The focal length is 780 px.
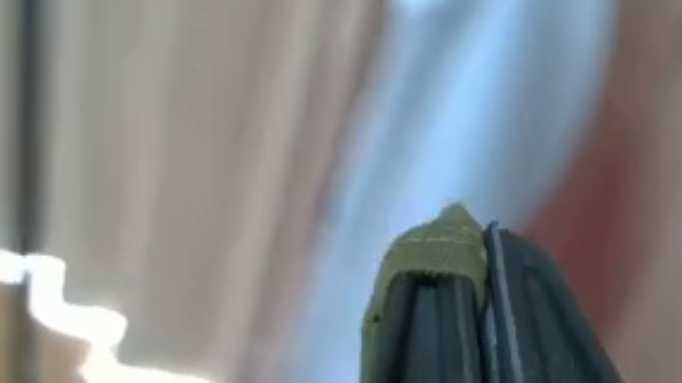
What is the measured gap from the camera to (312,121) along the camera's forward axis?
0.84m

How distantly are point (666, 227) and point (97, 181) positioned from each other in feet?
2.37

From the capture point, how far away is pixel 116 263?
1127mm

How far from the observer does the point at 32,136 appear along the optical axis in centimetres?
106.0

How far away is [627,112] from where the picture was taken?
2.279 feet

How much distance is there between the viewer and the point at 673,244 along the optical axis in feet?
2.33

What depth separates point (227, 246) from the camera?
96.0 centimetres

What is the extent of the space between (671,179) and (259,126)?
42.8 centimetres

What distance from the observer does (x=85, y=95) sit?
39.69 inches

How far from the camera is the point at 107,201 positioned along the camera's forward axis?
3.543 feet

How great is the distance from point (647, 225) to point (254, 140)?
0.42m

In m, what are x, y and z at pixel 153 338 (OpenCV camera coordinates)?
(-0.265, 0.213, 1.132)

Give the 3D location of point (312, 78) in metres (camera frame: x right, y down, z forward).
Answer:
(-0.025, -0.114, 0.824)

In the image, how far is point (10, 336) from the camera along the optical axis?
3.921 ft

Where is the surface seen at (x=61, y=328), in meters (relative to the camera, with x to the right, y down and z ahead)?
(-0.426, 0.214, 1.231)

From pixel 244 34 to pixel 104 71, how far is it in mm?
240

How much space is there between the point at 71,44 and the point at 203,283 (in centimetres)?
32.4

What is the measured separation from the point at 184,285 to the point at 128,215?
12.5 centimetres
